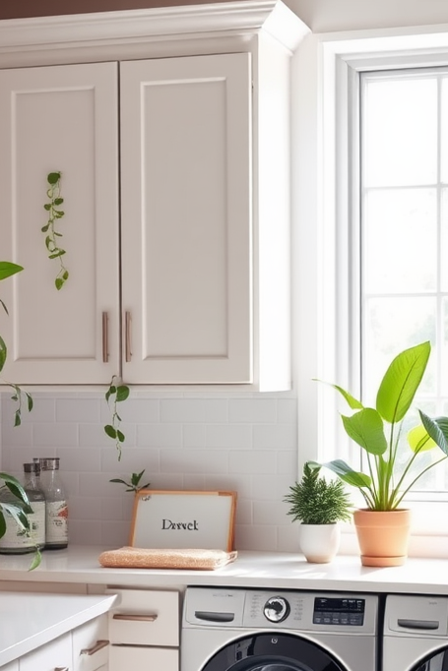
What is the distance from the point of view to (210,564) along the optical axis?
3940 mm

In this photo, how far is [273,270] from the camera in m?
4.21

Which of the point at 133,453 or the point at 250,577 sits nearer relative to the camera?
the point at 250,577

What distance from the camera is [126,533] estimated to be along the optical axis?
14.9ft

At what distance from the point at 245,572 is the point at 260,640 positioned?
20 centimetres

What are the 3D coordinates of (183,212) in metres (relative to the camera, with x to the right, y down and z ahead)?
(-0.12, -0.36, 4.14)

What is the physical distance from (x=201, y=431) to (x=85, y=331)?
21.7 inches

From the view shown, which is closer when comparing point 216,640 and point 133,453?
point 216,640

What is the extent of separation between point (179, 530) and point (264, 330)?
0.70 meters

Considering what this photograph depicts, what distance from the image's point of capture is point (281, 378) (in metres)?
4.30

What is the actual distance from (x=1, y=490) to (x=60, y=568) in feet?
1.60

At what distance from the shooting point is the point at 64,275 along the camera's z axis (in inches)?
167

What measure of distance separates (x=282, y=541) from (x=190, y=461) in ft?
1.30

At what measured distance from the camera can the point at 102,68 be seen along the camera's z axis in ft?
13.8

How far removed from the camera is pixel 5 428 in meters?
4.72

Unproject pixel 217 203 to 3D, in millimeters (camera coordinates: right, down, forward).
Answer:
(-19, -383, 4112)

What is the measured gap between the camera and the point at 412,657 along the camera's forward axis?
11.9 feet

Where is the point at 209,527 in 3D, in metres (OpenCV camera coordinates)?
(-0.05, 0.60, 4.27)

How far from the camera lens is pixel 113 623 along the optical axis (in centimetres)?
391

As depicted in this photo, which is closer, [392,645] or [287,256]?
[392,645]

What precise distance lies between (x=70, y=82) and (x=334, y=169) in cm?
89
